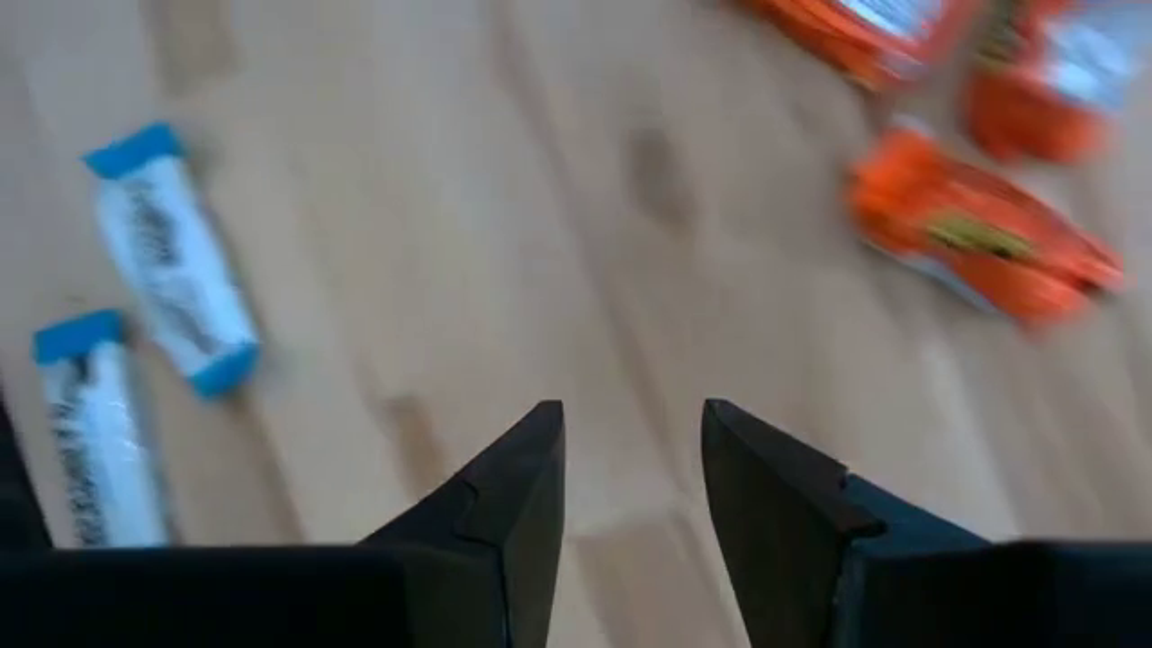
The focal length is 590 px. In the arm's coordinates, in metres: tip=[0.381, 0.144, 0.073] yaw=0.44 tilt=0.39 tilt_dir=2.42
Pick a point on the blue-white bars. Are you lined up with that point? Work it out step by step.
Blue-white bars: at (173, 261)
Going straight down, the gripper lands at: (661, 381)
Error right in the image ≈ -0.160 m
Error up in the image ≈ 0.039 m
Image right, in the arm's axes = (cos(yaw), sin(yaw)) = (cos(0.44), sin(0.44)) = (0.905, 0.426)
Image up, in the arm's axes = (-sin(yaw), cos(yaw)) = (-0.426, 0.905)
Move = error right × image right + error up × image up = -0.160 × (0.905, 0.426) + 0.039 × (-0.426, 0.905) = (-0.161, -0.033) m
Goal = tip + move = (0.381, 0.144) + (-0.161, -0.033) = (0.220, 0.111) m
Length of the move = √((-0.161)² + (-0.033)²) = 0.164 m
Lined up (within 0.02 m)? 0.164 ≥ 0.02, so no
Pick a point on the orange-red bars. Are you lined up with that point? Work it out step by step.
Orange-red bars: at (981, 225)
Going straight down, the gripper lands at: (661, 381)
Error right in the image ≈ 0.088 m
Error up in the image ≈ 0.045 m
Image right, in the arm's axes = (cos(yaw), sin(yaw)) = (cos(0.44), sin(0.44)) = (0.905, 0.426)
Image up, in the arm's axes = (-sin(yaw), cos(yaw)) = (-0.426, 0.905)
Move = error right × image right + error up × image up = 0.088 × (0.905, 0.426) + 0.045 × (-0.426, 0.905) = (0.060, 0.078) m
Goal = tip + move = (0.381, 0.144) + (0.060, 0.078) = (0.441, 0.222) m
Length of the move = √(0.060² + 0.078²) = 0.098 m
Lined up (within 0.02 m)? 0.098 ≥ 0.02, so no
